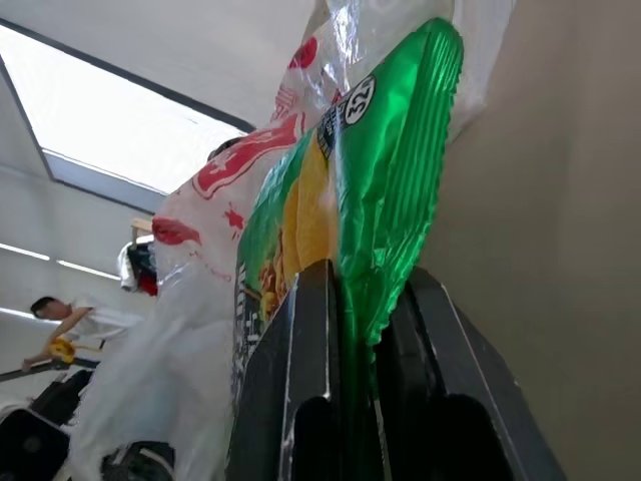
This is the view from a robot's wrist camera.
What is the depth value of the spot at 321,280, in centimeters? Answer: 7.8
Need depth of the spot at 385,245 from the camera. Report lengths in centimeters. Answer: 7.2
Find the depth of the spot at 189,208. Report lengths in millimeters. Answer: 207
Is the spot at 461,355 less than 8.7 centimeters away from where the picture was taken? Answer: yes
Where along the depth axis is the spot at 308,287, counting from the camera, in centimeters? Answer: 7.6
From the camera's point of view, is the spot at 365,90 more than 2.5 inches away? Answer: yes
